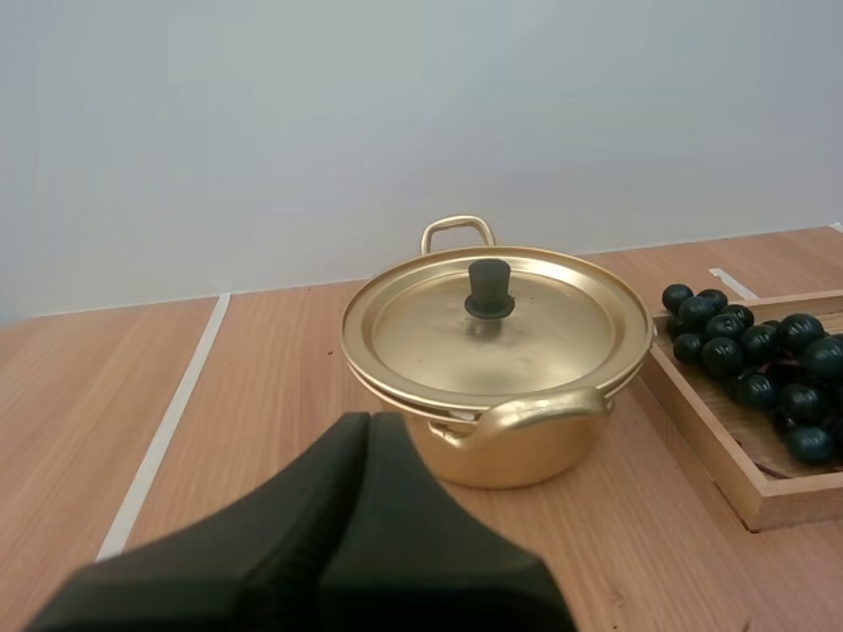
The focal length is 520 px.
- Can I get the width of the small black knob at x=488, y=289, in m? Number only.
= 0.020
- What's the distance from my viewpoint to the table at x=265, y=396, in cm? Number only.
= 35.6
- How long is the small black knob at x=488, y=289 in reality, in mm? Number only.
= 32
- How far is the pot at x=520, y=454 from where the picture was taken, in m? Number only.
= 0.244
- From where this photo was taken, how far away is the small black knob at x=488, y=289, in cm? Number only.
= 27.3
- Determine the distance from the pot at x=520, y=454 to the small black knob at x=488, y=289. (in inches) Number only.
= 3.4
